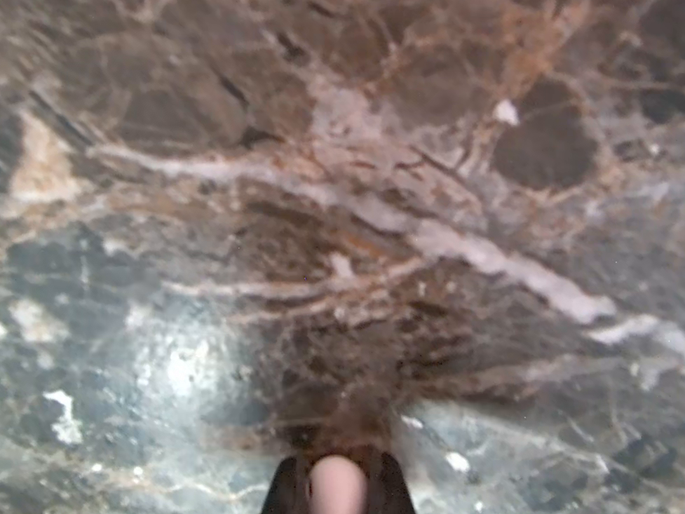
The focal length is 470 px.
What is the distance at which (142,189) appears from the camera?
81 millimetres

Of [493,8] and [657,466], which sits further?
[657,466]

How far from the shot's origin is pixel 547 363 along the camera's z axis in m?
0.092

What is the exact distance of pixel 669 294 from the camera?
0.283 ft

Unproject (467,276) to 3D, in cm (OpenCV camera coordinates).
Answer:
(2.2, 0.3, 8.6)

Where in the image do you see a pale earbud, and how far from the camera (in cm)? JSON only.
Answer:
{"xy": [336, 503], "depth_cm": 9.5}

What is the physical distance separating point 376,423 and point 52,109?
0.080 meters

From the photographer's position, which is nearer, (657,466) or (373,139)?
(373,139)

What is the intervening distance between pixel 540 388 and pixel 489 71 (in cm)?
5.7

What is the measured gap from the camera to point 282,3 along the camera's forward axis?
7.0 centimetres

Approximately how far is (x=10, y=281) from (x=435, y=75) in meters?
0.085

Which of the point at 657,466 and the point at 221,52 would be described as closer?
the point at 221,52

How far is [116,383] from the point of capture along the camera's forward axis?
95 mm

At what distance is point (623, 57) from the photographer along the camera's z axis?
0.072 m

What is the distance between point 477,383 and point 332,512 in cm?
3.6

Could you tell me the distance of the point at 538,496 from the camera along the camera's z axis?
103 millimetres

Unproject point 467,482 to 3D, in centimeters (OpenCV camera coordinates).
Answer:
(2.5, 4.3, 10.2)

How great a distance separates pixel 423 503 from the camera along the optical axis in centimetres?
10.4
